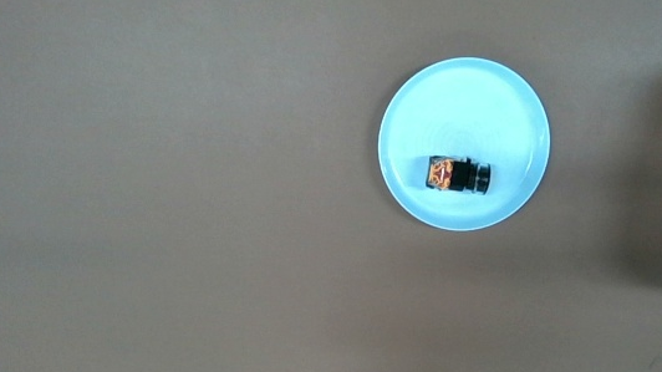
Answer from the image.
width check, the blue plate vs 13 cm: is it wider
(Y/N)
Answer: Y
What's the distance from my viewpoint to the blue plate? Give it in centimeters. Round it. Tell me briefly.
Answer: Approximately 52 cm.
